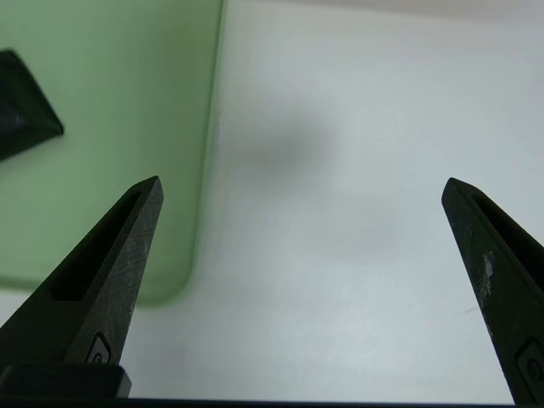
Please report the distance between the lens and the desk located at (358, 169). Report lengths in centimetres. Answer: 26.4 cm.
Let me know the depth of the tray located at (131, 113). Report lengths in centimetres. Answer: 26.3 cm from the camera.
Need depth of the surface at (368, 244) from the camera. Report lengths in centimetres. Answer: 26.4 cm.
